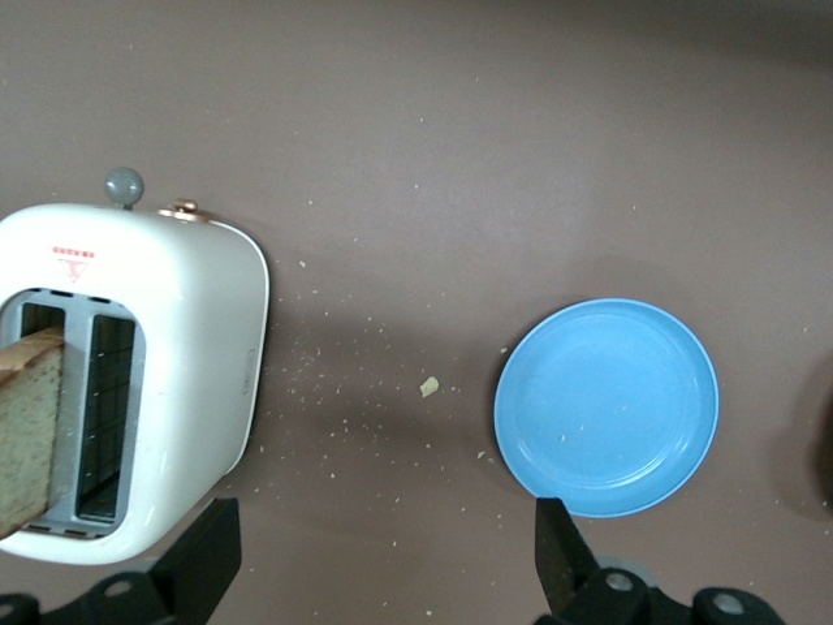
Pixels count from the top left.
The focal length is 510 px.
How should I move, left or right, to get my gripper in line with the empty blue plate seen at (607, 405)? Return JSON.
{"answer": "right"}
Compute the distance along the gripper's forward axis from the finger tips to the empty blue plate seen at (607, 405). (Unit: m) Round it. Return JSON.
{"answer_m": 0.29}
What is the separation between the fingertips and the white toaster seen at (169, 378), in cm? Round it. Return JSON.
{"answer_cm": 19}
